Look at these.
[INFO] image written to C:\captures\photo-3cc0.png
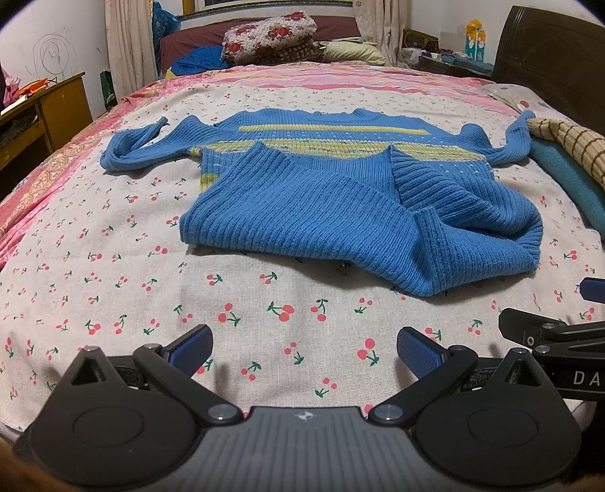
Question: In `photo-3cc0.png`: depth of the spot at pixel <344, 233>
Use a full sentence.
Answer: The camera's distance to the spot at pixel <344, 233> comes out to 0.195 meters.

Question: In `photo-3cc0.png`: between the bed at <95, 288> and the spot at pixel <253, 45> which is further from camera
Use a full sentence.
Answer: Seen from the camera, of the bed at <95, 288> and the spot at pixel <253, 45> the further one is the spot at pixel <253, 45>.

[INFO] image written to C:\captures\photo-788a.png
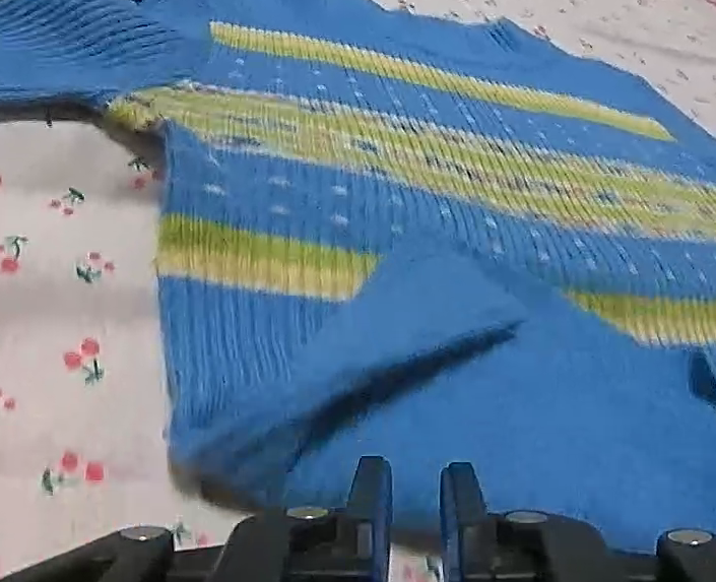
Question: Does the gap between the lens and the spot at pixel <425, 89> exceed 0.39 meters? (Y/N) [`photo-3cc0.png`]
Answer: Y.

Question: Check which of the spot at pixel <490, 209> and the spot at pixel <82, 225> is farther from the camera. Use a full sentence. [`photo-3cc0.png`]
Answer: Comparing the spot at pixel <82, 225> and the spot at pixel <490, 209>, the more distant object is the spot at pixel <82, 225>.

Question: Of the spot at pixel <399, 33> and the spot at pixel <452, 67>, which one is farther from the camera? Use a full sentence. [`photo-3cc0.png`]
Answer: Of the pair the spot at pixel <452, 67> and the spot at pixel <399, 33>, the one farther out is the spot at pixel <399, 33>.

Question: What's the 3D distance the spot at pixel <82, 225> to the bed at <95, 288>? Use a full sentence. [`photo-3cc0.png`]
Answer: The Euclidean distance from the spot at pixel <82, 225> to the bed at <95, 288> measures 0.105 meters.

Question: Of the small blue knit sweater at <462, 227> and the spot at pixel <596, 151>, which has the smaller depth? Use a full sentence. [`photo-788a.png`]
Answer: Looking at the small blue knit sweater at <462, 227> and the spot at pixel <596, 151>, what sits nearer the lens is the small blue knit sweater at <462, 227>.

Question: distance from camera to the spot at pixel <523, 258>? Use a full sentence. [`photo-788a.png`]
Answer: The camera is separated from the spot at pixel <523, 258> by 0.304 meters.

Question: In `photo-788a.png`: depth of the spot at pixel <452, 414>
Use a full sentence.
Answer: The depth of the spot at pixel <452, 414> is 0.226 meters.

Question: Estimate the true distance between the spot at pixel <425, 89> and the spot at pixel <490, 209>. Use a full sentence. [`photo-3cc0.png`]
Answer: Measured point to point, the spot at pixel <425, 89> and the spot at pixel <490, 209> are 0.737 meters apart.

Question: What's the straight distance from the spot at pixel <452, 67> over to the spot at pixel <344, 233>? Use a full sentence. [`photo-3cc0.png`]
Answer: As the crow flies, the spot at pixel <452, 67> to the spot at pixel <344, 233> is 1.715 meters.

